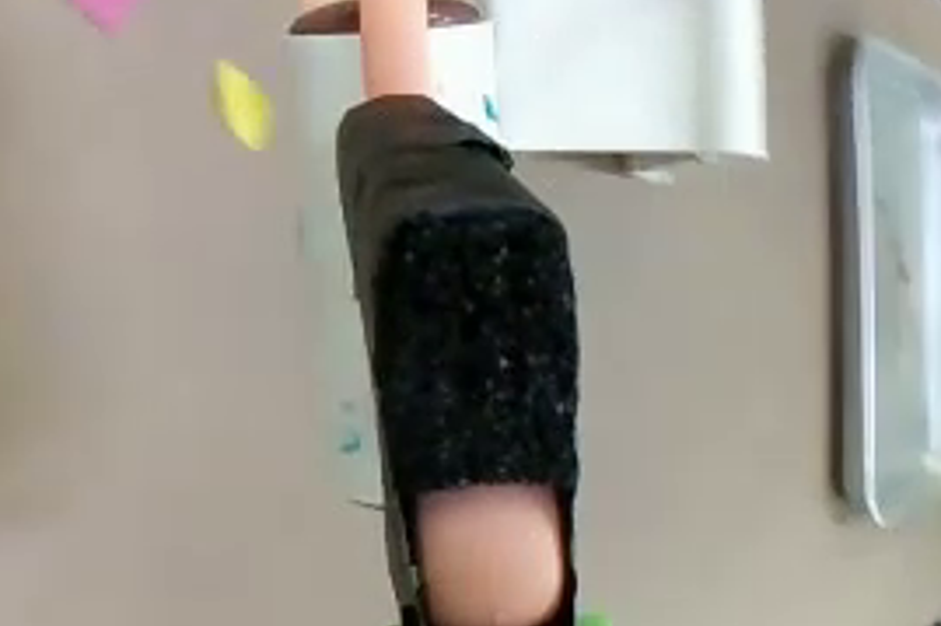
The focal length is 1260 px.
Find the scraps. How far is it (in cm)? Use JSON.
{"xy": [243, 106], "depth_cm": 38.8}
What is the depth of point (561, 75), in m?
0.501
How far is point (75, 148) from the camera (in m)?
0.334
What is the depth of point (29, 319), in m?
0.325
